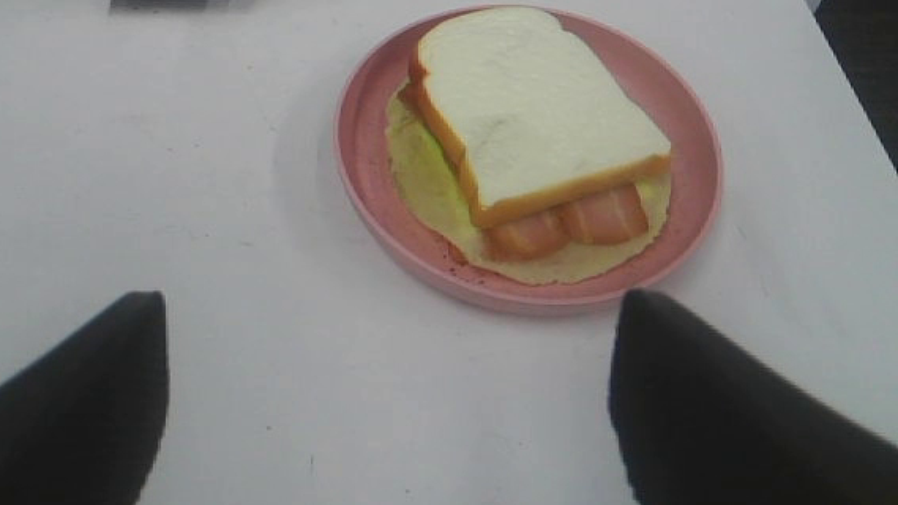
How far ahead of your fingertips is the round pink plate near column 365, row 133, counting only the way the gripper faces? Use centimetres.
~32.8 centimetres
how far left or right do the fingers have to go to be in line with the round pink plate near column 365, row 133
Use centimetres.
0.9 centimetres left
